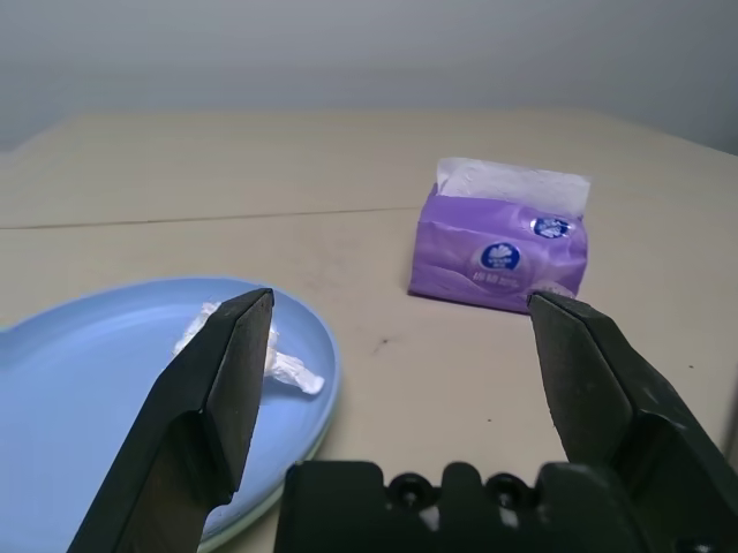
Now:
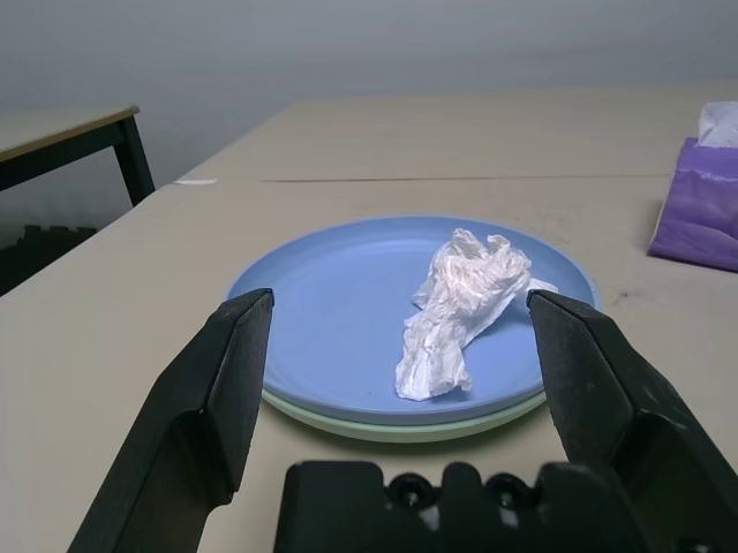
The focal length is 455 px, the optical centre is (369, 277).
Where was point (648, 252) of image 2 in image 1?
[408, 292]
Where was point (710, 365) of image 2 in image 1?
[447, 407]
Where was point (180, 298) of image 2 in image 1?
out of view
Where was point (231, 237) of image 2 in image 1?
out of view
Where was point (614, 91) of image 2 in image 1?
[397, 117]
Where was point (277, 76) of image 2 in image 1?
[46, 81]
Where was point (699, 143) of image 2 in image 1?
[439, 192]
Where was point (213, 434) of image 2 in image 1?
on the gripper
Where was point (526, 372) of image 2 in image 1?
[272, 460]
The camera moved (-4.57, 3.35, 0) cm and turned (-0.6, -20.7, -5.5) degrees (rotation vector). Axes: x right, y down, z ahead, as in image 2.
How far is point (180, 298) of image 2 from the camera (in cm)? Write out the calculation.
In image 1: out of view, so can't triangulate
Estimated depth: about 30.7 cm
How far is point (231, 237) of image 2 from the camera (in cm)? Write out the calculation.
In image 1: out of view, so can't triangulate
Estimated depth: about 38.7 cm
